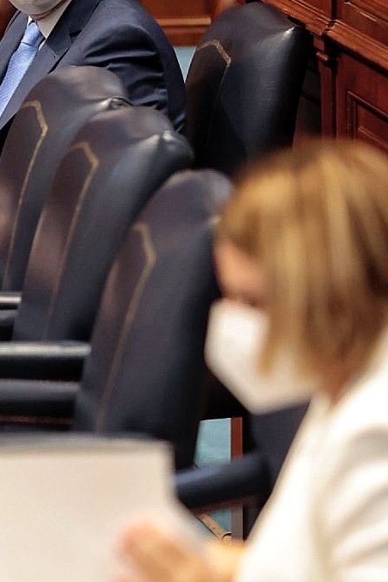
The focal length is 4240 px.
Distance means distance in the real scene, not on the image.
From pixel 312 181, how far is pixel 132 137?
2318mm

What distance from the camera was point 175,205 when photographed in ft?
16.0

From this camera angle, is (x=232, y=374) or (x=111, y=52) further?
(x=111, y=52)

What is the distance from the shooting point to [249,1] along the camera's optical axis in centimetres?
784

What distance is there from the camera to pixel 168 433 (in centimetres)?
478

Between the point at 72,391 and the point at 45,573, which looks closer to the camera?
the point at 45,573

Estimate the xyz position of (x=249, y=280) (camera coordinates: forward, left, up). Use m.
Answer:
(3.22, -0.04, 0.01)

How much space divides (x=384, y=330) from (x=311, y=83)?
4.03 m

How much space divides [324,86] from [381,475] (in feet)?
12.3

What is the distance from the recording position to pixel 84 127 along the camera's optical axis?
5.79 meters

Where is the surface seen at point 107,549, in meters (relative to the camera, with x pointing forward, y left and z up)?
(3.10, 0.06, -0.19)

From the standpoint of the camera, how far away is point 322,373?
10.7 feet

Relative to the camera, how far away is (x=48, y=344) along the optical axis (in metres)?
5.49

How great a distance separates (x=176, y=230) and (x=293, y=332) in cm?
164

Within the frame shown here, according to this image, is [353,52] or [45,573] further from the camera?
[353,52]

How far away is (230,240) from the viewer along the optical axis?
3243 mm

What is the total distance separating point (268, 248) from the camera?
316cm

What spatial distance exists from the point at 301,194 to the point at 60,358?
229 cm

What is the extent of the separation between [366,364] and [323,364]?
0.03 metres

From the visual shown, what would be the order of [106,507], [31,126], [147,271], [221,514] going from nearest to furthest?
[106,507] → [147,271] → [31,126] → [221,514]

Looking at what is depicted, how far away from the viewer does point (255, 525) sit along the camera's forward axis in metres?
5.89

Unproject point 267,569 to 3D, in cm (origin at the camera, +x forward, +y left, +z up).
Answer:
(333, -6, -22)

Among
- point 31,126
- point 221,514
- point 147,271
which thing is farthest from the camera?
point 221,514
